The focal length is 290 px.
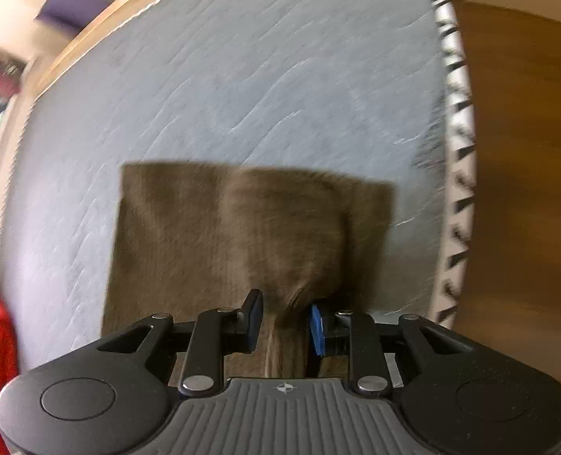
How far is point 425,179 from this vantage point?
144 mm

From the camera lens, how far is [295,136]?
18.4 cm

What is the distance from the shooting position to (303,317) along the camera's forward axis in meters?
0.130

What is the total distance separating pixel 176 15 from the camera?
0.306 metres

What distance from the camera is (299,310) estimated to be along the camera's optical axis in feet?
0.428

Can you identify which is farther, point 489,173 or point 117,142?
point 117,142

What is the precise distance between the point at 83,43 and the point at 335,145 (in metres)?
0.823

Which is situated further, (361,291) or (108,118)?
(108,118)

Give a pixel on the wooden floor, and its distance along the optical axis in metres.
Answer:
(526,162), 0.117 metres

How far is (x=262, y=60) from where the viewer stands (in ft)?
0.687

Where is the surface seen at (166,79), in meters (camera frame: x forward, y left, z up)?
(0.275, 0.125, 0.162)

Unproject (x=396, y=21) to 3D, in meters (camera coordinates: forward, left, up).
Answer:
(0.159, -0.082, 0.147)

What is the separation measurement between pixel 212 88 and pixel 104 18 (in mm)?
575

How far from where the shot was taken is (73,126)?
42.5 cm

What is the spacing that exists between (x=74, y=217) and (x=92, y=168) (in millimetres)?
75

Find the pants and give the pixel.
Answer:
[229,240]

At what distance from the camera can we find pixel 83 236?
312mm

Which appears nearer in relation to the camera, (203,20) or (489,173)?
(489,173)

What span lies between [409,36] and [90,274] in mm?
383
